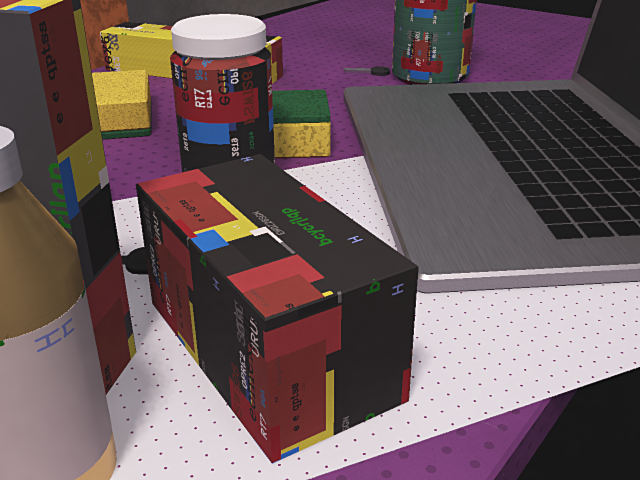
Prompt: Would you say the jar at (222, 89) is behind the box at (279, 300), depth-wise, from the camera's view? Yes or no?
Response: Yes

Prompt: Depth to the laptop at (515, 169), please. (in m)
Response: ~0.518 metres

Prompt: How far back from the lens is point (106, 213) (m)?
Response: ~0.317 metres

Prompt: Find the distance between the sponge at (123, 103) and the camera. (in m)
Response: ~0.593 metres

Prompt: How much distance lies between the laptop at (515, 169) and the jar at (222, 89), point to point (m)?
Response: ~0.210 metres

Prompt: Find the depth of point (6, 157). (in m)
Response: ~0.227 metres

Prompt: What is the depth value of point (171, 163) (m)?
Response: ~0.562 metres

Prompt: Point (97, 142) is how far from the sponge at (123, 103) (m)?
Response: ~0.304 metres

